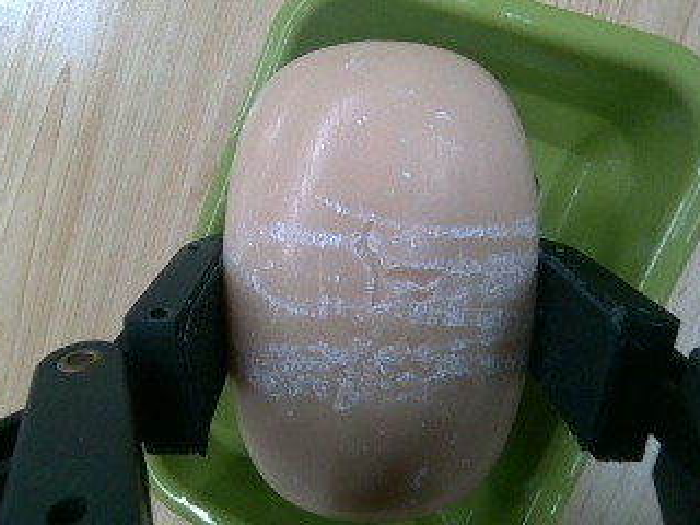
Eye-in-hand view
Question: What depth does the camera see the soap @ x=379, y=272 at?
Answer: I'd say 6.5 cm.

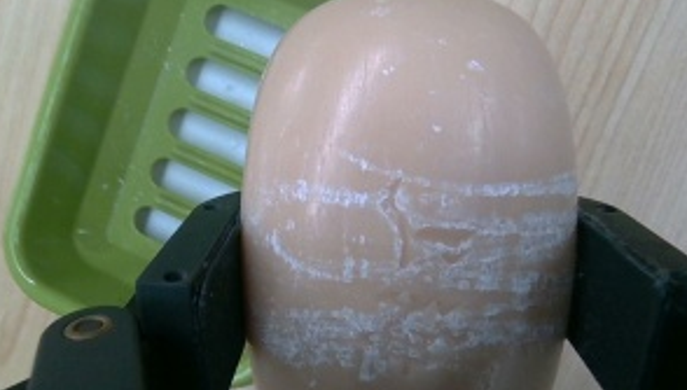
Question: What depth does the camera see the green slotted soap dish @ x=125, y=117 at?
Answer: I'd say 16.0 cm.

